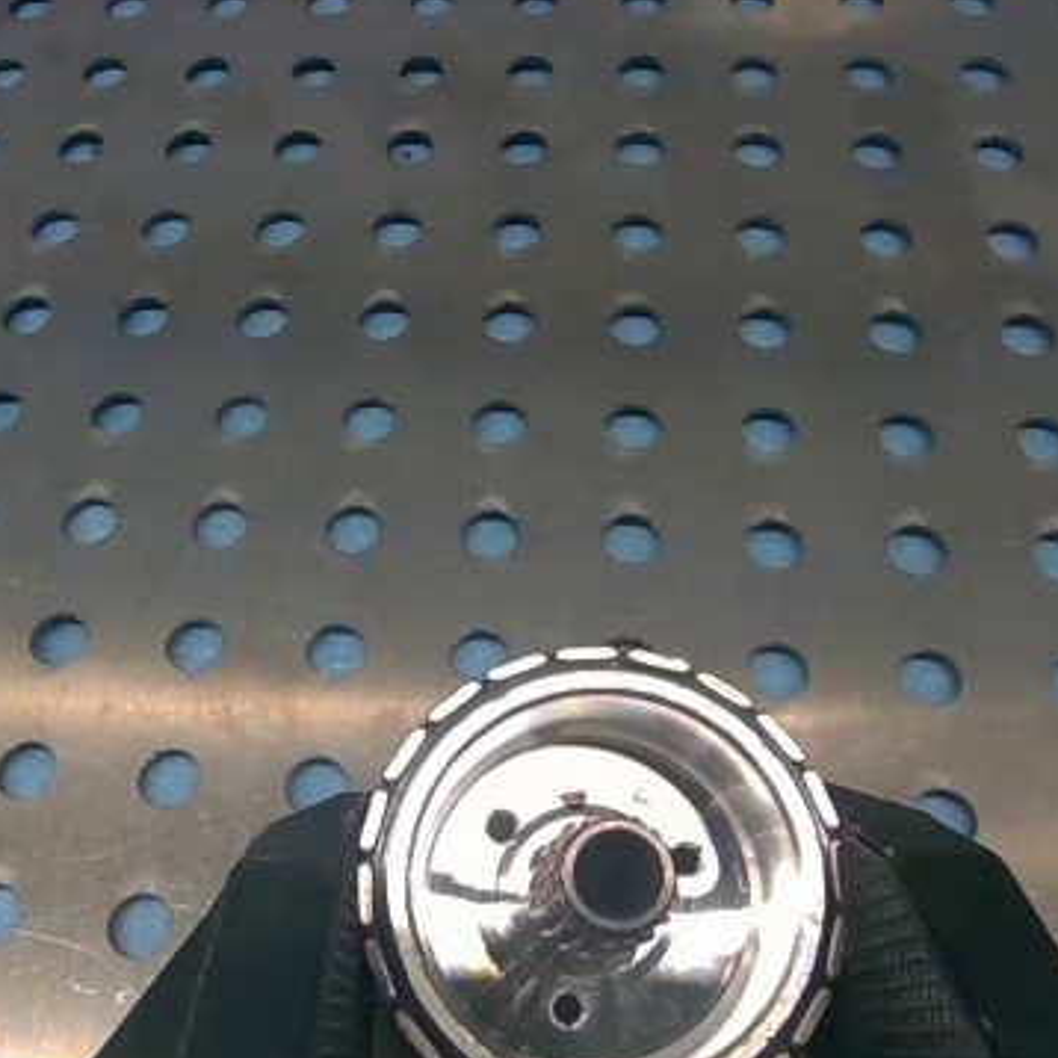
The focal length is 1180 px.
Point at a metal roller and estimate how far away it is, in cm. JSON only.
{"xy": [598, 885], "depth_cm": 8.4}
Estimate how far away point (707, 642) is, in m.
0.129
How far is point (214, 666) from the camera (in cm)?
13.0
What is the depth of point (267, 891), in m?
0.081
